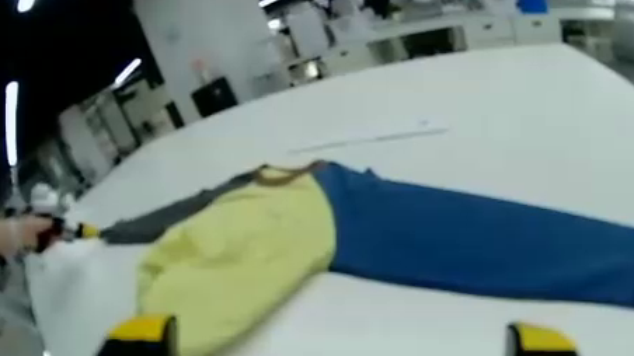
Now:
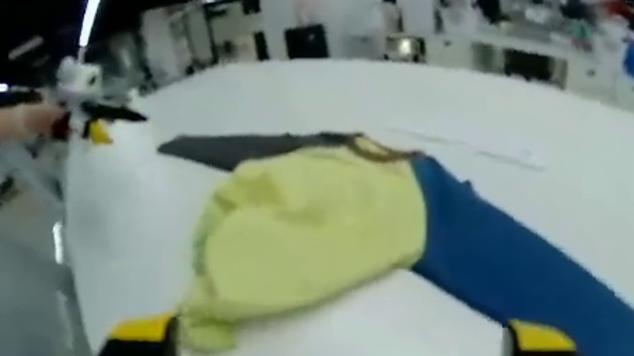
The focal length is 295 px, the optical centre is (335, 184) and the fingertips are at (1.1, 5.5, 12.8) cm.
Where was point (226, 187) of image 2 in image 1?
[151, 255]
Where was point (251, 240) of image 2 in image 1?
[179, 294]
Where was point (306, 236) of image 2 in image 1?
[226, 274]
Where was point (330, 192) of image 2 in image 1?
[243, 228]
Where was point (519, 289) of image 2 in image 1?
[447, 249]
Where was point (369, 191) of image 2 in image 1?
[278, 214]
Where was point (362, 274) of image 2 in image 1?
[283, 290]
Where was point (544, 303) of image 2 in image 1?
[481, 254]
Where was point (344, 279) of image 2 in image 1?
[268, 301]
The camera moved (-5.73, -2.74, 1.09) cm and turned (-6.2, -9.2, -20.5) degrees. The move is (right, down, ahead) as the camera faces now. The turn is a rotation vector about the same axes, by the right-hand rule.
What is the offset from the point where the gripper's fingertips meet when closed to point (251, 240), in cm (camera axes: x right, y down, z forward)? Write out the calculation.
Same point in image 1: (179, 294)
Lens distortion: too large to triangulate
Estimated depth ≈ 27.6 cm
Right of the camera ≈ -8.2 cm
Down from the camera ≈ 5.5 cm
Offset = (right, down, depth) − fingertips = (-8.2, 5.5, 27.6) − (1.1, 5.5, 12.8) = (-9.3, 0.0, 14.8) cm
Between the fingers? no
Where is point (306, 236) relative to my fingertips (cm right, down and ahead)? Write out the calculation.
Same point in image 1: (226, 274)
Lens distortion: too large to triangulate
Estimated depth ≈ 31.1 cm
Right of the camera = (x − centre x) × depth / focal length = (306 − 335) × 31.1 / 295 = -3.1 cm
Down from the camera = (y − centre y) × depth / focal length = (236 − 184) × 31.1 / 295 = 5.5 cm
Offset = (right, down, depth) − fingertips = (-3.1, 5.5, 31.1) − (1.1, 5.5, 12.8) = (-4.2, 0.0, 18.3) cm
Between the fingers? no
